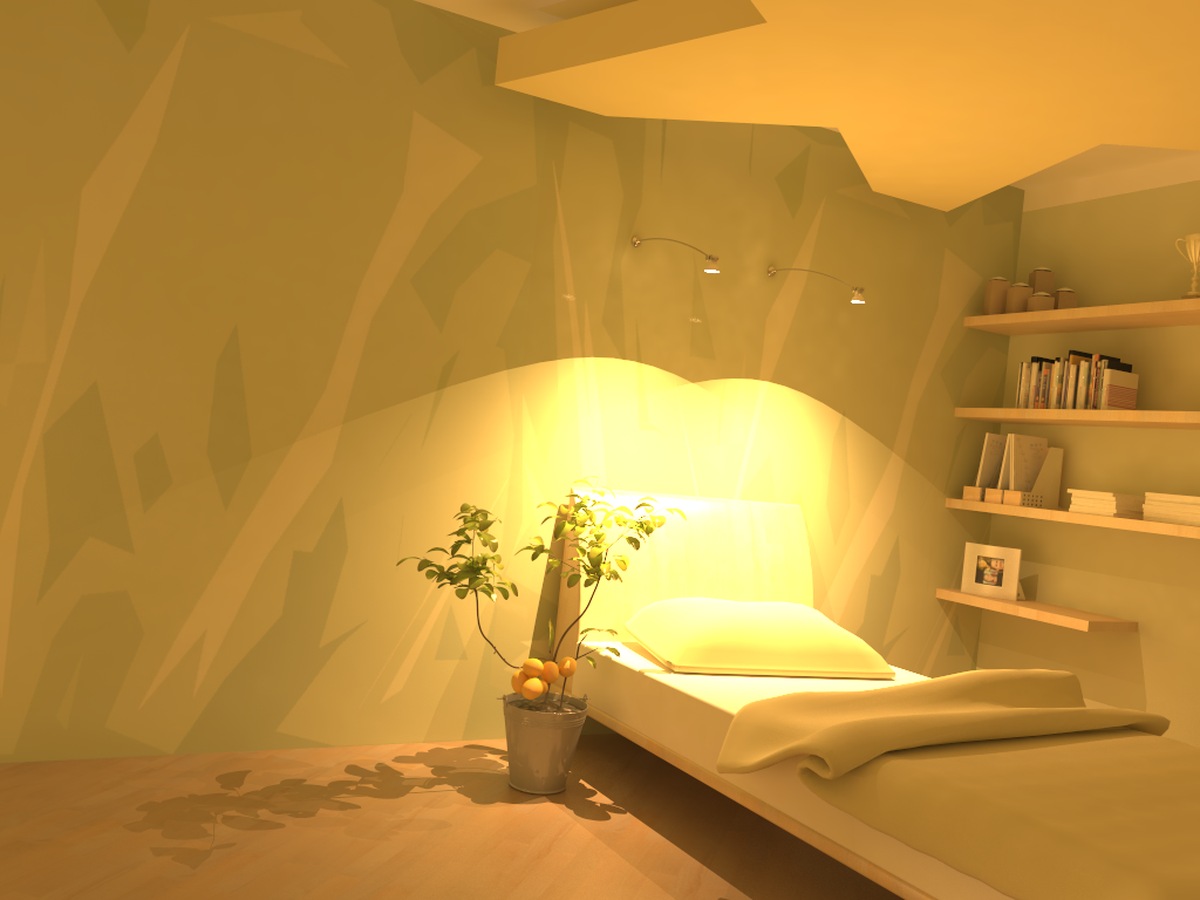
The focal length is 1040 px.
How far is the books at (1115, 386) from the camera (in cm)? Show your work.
Edge pixels: (1108, 356), (1108, 409)
Real span ≈ 20.7 cm
Span in the image = 409 − 356 = 53 px
Distance = focal length × real span / span in the image = 1040 × 20.7 / 53 = 406.2 cm
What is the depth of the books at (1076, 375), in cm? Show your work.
Edge pixels: (1079, 351), (1073, 408)
Real span ≈ 23.4 cm
Span in the image = √((1079 − 1073)² + (408 − 351)²) = 57 px
Distance = focal length × real span / span in the image = 1040 × 23.4 / 57 = 426.9 cm
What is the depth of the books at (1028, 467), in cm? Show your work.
Edge pixels: (1031, 436), (1022, 493)
Real span ≈ 24.0 cm
Span in the image = √((1031 − 1022)² + (493 − 436)²) = 58 px
Distance = focal length × real span / span in the image = 1040 × 24.0 / 58 = 430.3 cm
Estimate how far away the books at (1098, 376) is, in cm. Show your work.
Edge pixels: (1108, 355), (1088, 408)
Real span ≈ 22.3 cm
Span in the image = √((1108 − 1088)² + (408 − 355)²) = 57 px
Distance = focal length × real span / span in the image = 1040 × 22.3 / 57 = 406.9 cm
